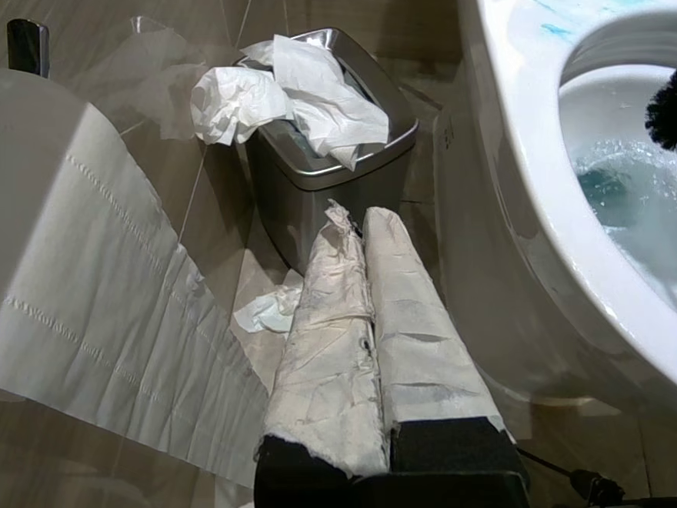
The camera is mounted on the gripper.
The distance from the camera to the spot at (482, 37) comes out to 502 millimeters.
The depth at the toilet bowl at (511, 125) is 439 millimeters.
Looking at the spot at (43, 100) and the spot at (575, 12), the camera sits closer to the spot at (43, 100).
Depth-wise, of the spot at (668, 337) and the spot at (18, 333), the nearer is the spot at (18, 333).
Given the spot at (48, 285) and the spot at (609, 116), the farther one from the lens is the spot at (609, 116).
